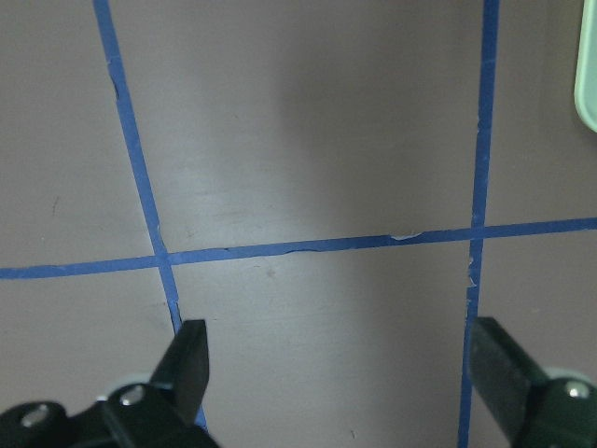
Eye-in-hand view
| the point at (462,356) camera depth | 370 mm |
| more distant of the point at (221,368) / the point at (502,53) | The point at (221,368) |
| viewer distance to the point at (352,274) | 341 mm |
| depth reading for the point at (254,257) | 336 mm |
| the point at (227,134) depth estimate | 302 mm |
